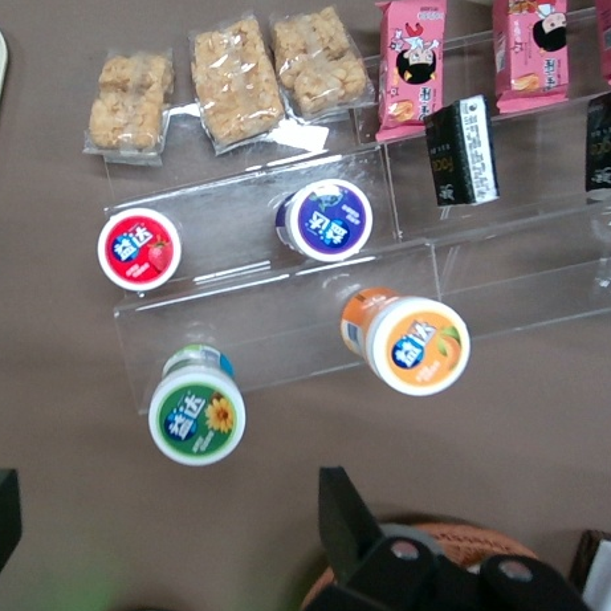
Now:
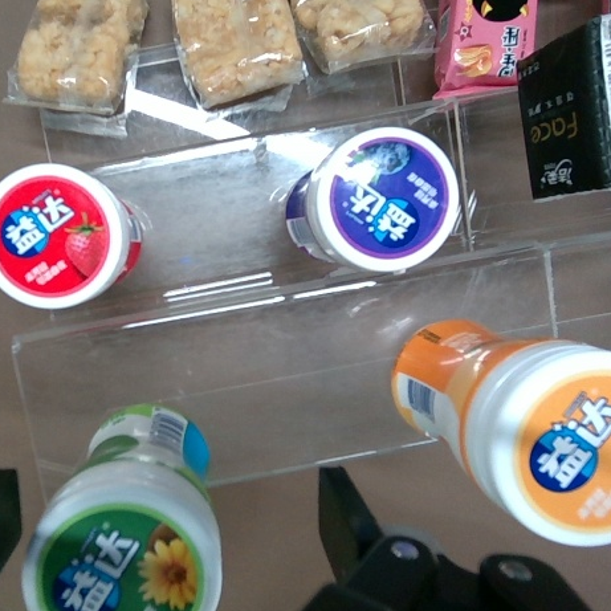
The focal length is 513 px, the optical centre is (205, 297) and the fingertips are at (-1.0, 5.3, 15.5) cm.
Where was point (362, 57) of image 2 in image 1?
[326, 109]
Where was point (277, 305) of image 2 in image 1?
[271, 283]
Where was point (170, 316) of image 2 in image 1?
[208, 291]
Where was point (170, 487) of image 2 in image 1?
[218, 376]
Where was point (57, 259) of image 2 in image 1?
[144, 262]
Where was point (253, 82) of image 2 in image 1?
[251, 130]
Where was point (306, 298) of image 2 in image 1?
[288, 278]
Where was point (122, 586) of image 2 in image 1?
[197, 422]
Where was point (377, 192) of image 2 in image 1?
[324, 216]
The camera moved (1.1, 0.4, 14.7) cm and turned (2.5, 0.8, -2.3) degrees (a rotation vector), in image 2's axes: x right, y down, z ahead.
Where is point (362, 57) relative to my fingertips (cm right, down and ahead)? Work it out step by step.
Same point in image 1: (326, 109)
Lens distortion: small
With the camera's turn undone = (326, 109) rotated by (-2.5, -0.8, 2.3) degrees = (324, 139)
Shift in y = 139 - 57 = 82 px
Pixels from centre = 139 - 297 = -158 px
Depth = (focal length · move down - pixels from centre · move ahead) / shift = (513 · 0.4 - (-158) · 14.7) / 82 = (205.2 - (-2322.6)) / 82 = 2527.8 / 82 = 30.8 cm
Right of the camera ≈ 9.5 cm
Down from the camera ≈ -14.5 cm
Offset = (right, down, depth) - fingertips = (9.5, -14.5, 30.8) - (-1.0, 5.3, 15.5) = (10.5, -19.8, 15.3) cm
Would the fingertips close on that exact spot? no
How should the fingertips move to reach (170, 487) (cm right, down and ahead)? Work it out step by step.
Same point in image 1: (218, 376)
Lens distortion: small
With the camera's turn undone = (218, 376) rotated by (-2.5, -0.8, 2.3) degrees = (207, 399)
Shift in y = 399 - 487 = -88 px
Pixels from centre = 399 - 297 = 102 px
Depth = (focal length · move down - pixels from centre · move ahead) / shift = (513 · 0.4 - 102 · 14.7) / (-88) = (205.2 - 1499.4) / (-88) = -1294.2 / (-88) = 14.7 cm
Right of the camera = (x - centre x) · depth / focal length = (170 - 205) · 14.7 / 513 = -1.0 cm
Down from the camera = (y - centre y) · depth / focal length = (487 - 297) · 14.7 / 513 = 5.4 cm
Offset = (right, down, depth) - fingertips = (-1.0, 5.4, 14.7) - (-1.0, 5.3, 15.5) = (0.0, 0.1, -0.8) cm
Would the fingertips close on that exact spot? yes
